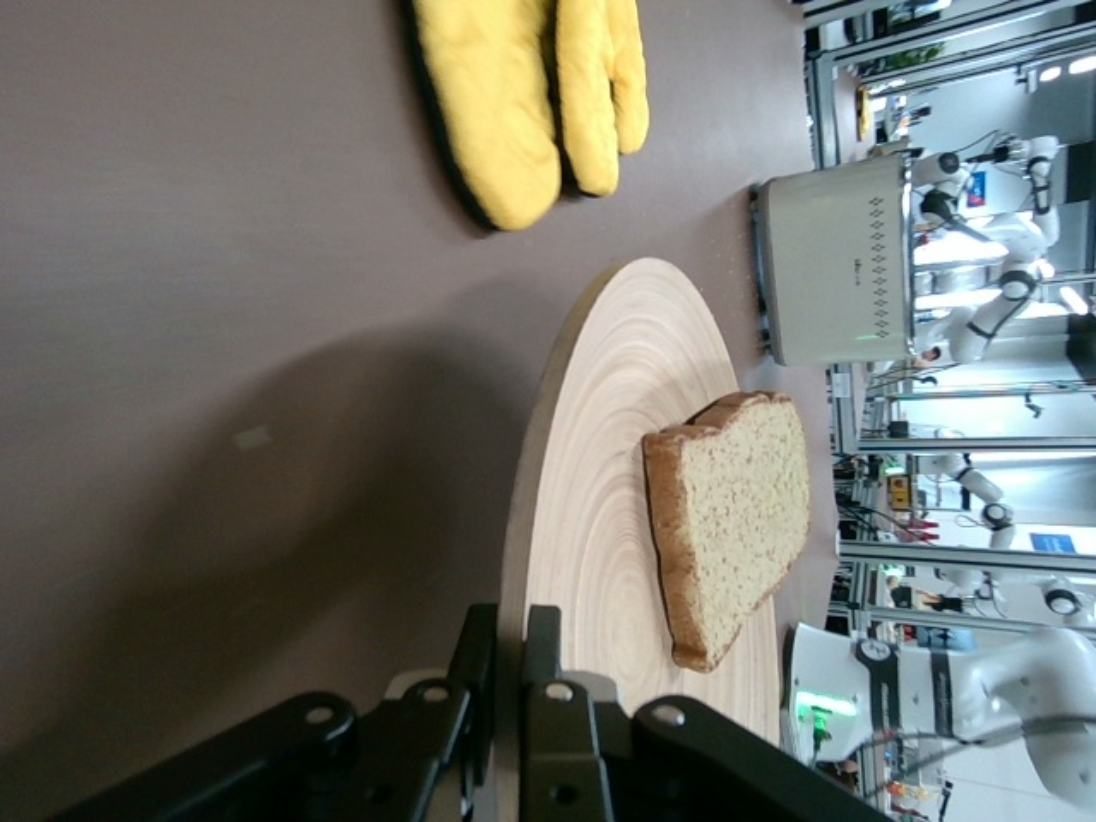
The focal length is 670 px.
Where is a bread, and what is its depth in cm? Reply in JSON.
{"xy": [728, 483], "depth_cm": 29.9}
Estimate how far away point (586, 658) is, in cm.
21.8
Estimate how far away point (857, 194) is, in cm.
76.8
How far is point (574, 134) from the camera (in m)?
0.34
